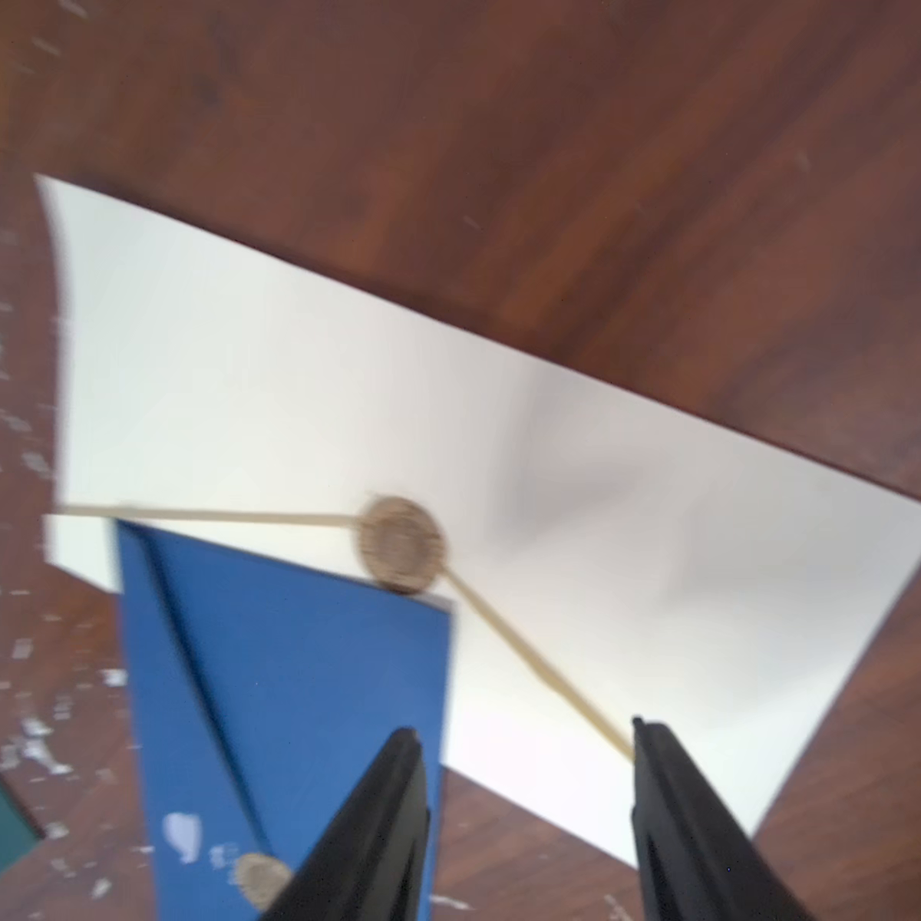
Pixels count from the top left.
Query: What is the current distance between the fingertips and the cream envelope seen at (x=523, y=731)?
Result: approx. 49 millimetres
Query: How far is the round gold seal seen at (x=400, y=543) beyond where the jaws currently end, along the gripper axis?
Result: approx. 55 millimetres
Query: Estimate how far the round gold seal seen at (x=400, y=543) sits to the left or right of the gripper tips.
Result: left by 29 millimetres
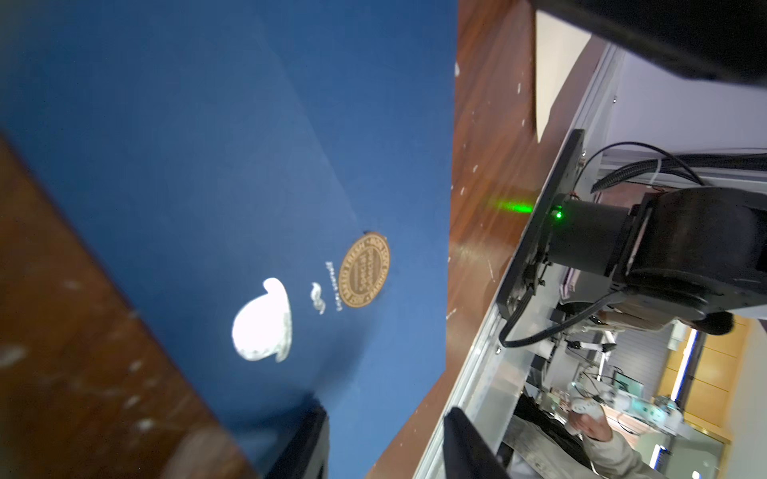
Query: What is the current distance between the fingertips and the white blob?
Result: approx. 53 millimetres
